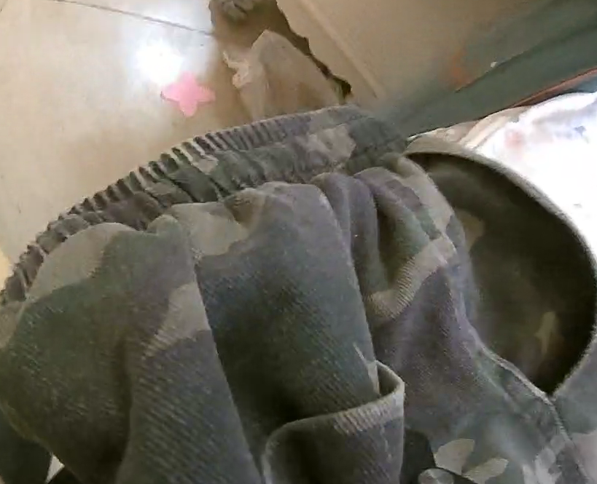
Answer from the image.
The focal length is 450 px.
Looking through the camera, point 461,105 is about 369 millimeters away.
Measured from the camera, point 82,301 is 68 millimeters away.
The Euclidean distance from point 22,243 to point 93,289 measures 523 millimeters.
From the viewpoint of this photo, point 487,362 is 127 millimeters away.
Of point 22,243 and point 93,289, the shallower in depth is point 93,289.
